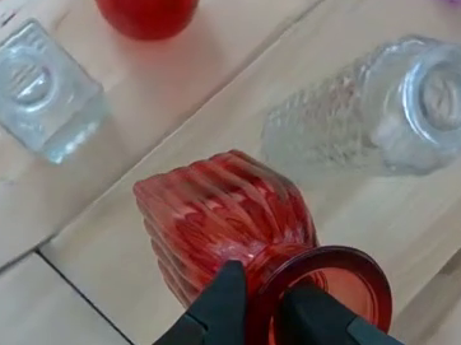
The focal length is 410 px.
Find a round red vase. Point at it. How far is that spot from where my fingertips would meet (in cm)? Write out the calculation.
Where the fingertips would meet: at (263, 283), depth ≈ 11.0 cm
Round red vase: at (148, 5), depth ≈ 23.9 cm
Ahead = object depth − fingertip depth = 23.9 − 11.0 = 12.9 cm
Right of the fingertips ≈ -5.5 cm
Down from the fingertips ≈ -13.9 cm
Distance = √(ahead² + right² + down²) = √(12.9² + (-5.5)² + (-13.9)²) = 19.7 cm
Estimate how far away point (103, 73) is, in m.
0.28
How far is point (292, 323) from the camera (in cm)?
7.7
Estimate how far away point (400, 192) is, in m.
0.29
